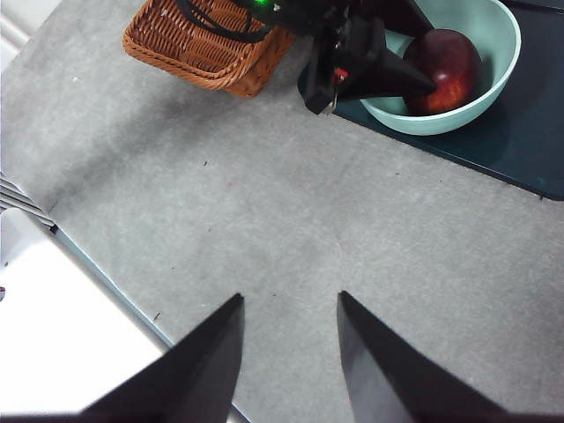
The basket located at column 161, row 39 is fixed in place; which horizontal direction should the dark tray located at column 514, row 144 be shifted to reach it?
Left
To line the gripper up with the teal bowl located at column 485, row 21 along the image's horizontal axis, should it move left or right?
Right
Seen from the camera, does the basket located at column 161, row 39 have to move closer or farther to get over to the teal bowl located at column 485, row 21?
Closer
Is the dark tray located at column 514, row 144 supposed to come closer to the camera or go farther from the camera to get to the basket located at column 161, row 39?
Farther
is the basket located at column 161, row 39 down or up from the dark tray located at column 514, row 144 in the photo? one word answer
Up
In the image, to move the teal bowl located at column 485, row 21 to the dark tray located at column 514, row 144, is the direction down or up?
Down
